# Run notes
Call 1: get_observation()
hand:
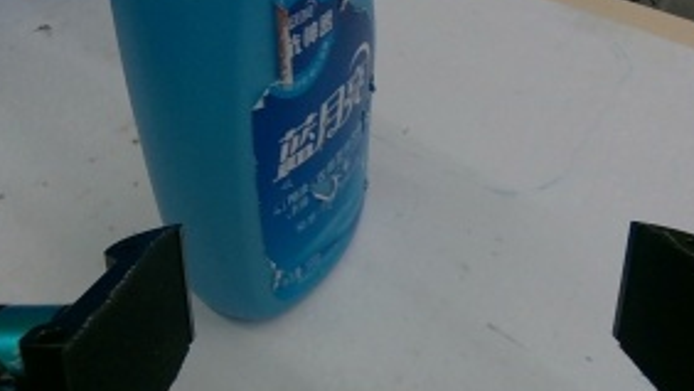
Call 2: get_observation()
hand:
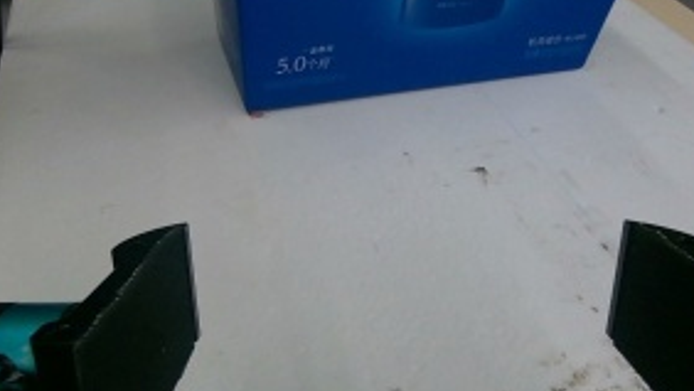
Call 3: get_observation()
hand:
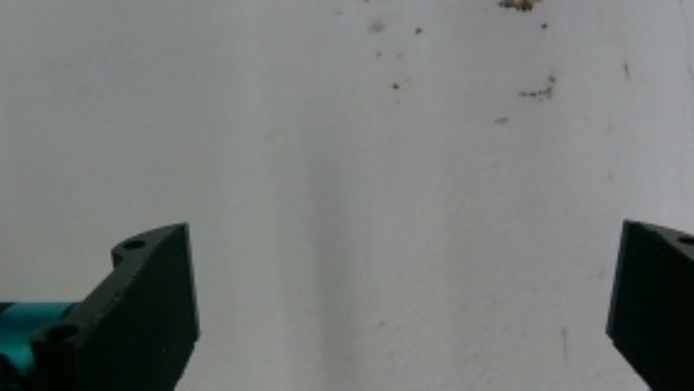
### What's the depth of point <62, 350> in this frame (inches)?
Its depth is about 2.4 inches.

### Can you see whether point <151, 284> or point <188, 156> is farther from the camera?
Point <188, 156>, by depth.

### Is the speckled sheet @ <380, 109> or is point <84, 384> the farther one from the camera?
My answer is the speckled sheet @ <380, 109>.

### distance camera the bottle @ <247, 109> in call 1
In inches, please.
Roughly 5.1 inches from the viewpoint.

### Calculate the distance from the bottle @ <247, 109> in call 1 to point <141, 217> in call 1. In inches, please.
Straight line: 4.5 inches.

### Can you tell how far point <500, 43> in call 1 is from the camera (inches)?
It's roughly 12.3 inches from the lens.

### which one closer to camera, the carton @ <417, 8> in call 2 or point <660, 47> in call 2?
Going with the carton @ <417, 8> in call 2.

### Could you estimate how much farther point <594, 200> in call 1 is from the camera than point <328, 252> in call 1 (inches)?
Just about 1.7 inches.

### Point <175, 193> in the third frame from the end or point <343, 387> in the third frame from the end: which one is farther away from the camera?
That's point <343, 387> in the third frame from the end.

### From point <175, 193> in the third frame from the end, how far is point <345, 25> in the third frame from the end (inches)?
Straight line: 2.5 inches.

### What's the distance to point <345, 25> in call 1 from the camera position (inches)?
Close to 5.4 inches.

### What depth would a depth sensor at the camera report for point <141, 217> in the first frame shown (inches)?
Close to 8.7 inches.

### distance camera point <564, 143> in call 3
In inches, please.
Roughly 7.9 inches.

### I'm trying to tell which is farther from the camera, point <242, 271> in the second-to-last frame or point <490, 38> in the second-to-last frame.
Point <490, 38> in the second-to-last frame, by depth.

